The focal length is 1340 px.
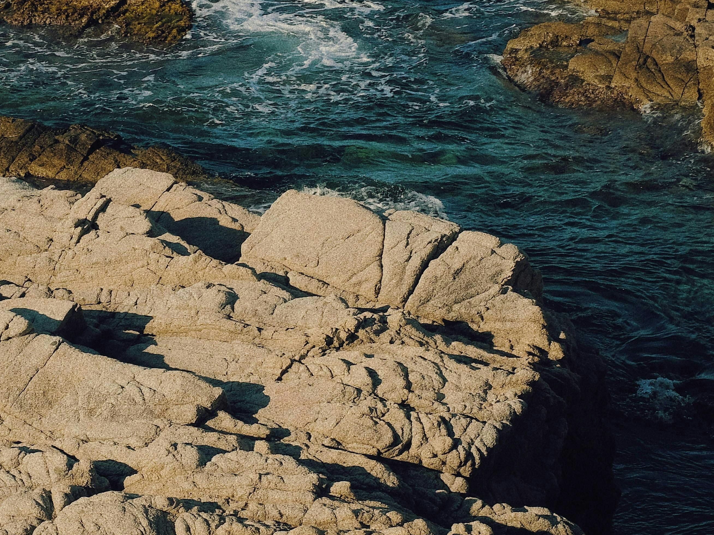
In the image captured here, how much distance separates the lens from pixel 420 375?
18404 mm

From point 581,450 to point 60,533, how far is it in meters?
9.23

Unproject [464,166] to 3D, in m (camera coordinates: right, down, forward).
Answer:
(2.78, -2.67, 35.33)

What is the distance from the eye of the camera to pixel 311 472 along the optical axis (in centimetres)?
1593

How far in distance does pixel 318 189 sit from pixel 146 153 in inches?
171

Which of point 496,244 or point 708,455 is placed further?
point 708,455

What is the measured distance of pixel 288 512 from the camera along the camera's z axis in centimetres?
1538

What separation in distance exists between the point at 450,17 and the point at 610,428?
22.6 m

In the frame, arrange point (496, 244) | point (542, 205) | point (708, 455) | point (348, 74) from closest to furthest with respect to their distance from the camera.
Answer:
1. point (496, 244)
2. point (708, 455)
3. point (542, 205)
4. point (348, 74)

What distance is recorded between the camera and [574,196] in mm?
34086

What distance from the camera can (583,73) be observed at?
39222 mm

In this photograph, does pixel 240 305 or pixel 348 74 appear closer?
pixel 240 305

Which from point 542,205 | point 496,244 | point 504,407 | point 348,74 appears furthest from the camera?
point 348,74

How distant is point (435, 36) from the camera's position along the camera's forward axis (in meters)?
42.6

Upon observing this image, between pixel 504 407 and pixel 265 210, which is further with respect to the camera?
pixel 265 210

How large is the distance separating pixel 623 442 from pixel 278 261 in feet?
27.6

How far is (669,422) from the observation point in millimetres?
26400

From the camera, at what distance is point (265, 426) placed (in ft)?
57.4

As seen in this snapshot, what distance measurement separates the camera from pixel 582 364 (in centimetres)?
2204

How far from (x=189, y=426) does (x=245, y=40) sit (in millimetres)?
25945

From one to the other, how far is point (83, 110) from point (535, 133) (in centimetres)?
1244

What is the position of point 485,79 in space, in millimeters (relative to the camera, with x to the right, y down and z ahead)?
(3777, -5591, 39941)

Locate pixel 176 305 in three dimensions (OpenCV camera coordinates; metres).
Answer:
(-2.66, 0.56, 19.62)
